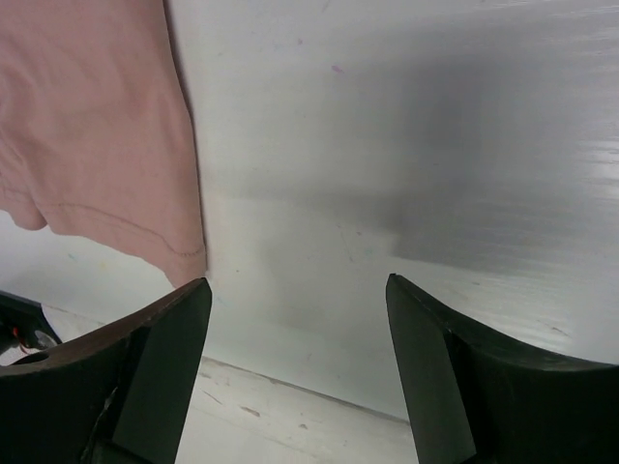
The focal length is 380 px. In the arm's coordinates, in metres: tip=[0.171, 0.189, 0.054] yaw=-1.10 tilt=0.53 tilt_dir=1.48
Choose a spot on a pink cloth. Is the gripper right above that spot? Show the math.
Pink cloth: at (98, 154)
Spot straight below the gripper: (330, 243)
Gap right in the image ≈ -0.133 m
Gap up in the image ≈ 0.023 m
Image right, in the arm's axes = (cos(yaw), sin(yaw)) = (cos(-1.10), sin(-1.10)) = (0.454, -0.891)
Image up, in the arm's axes = (-sin(yaw), cos(yaw)) = (0.891, 0.454)
Move = gap right × image right + gap up × image up = -0.133 × (0.454, -0.891) + 0.023 × (0.891, 0.454) = (-0.040, 0.129) m
Goal = tip + move = (0.171, 0.189) + (-0.040, 0.129) = (0.131, 0.318) m
Distance to move = √((-0.040)² + 0.129²) = 0.135 m
Lined up (within 0.02 m)? 0.135 ≥ 0.02, so no
